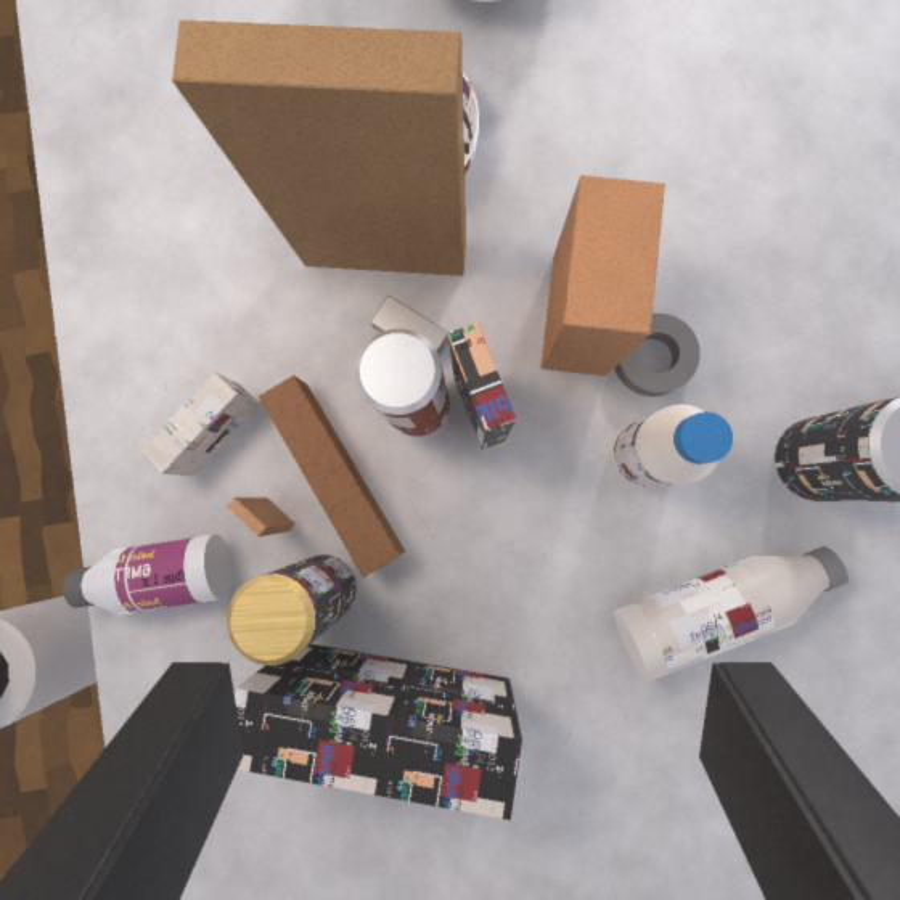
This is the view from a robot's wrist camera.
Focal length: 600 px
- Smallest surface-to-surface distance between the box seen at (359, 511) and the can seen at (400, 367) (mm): 43 millimeters
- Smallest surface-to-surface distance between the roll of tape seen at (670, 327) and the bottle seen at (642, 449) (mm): 22 millimeters
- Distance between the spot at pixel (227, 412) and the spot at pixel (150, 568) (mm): 127 millimeters
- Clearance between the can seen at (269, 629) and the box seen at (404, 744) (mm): 19 millimeters
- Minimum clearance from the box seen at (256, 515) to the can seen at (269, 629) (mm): 27 millimeters
